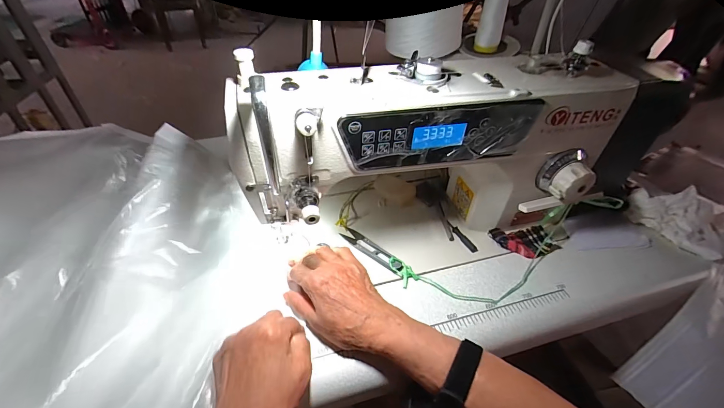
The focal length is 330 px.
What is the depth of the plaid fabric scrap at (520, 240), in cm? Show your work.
Edge pixels: (488, 233), (561, 248)
Physical size ≈ 10.2 cm
Size in the image = √((561 − 488)² + (248 − 233)²) = 75 px
Depth = focal length × physical size / size in the image = 330 × 10.2 / 75 = 44.9 cm
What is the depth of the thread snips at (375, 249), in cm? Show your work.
Edge pixels: (339, 233), (400, 274)
Physical size ≈ 9.8 cm
Size in the image = √((400 − 339)² + (274 − 233)²) = 73 px
Depth = focal length × physical size / size in the image = 330 × 9.8 / 73 = 44.3 cm
